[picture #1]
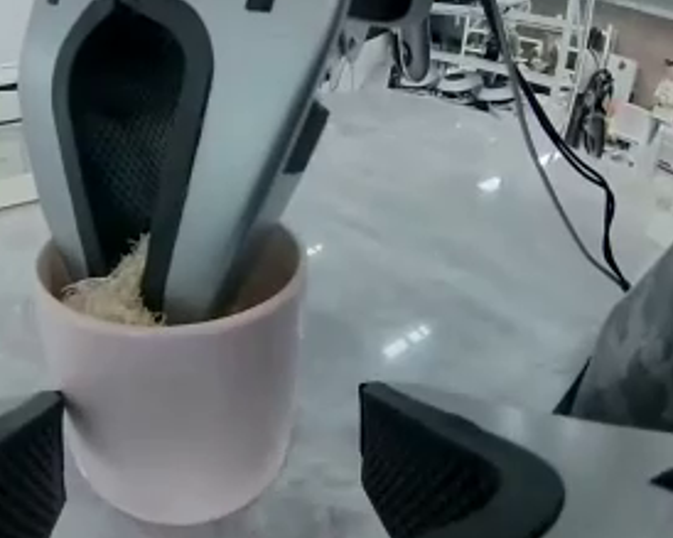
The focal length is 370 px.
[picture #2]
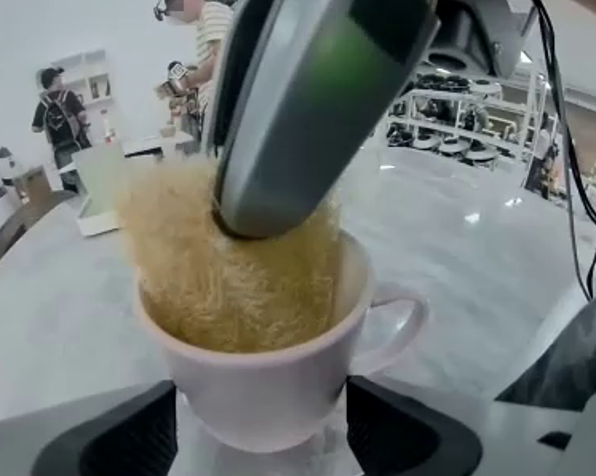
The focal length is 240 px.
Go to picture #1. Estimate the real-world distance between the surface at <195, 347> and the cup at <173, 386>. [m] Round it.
0.03 m.
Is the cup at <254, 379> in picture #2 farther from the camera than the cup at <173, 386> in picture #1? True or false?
False.
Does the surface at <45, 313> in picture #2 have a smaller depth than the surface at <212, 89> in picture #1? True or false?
False.
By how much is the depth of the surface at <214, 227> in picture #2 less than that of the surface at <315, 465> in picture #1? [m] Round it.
0.07 m.
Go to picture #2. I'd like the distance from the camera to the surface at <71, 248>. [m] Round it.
0.25 m.
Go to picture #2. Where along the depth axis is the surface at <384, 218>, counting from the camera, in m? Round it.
0.32 m.
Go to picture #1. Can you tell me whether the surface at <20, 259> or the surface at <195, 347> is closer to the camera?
The surface at <195, 347>.
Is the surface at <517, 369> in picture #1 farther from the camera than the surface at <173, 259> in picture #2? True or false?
True.
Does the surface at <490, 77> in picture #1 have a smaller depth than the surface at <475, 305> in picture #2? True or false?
False.
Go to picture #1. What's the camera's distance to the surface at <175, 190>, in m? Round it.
0.09 m.
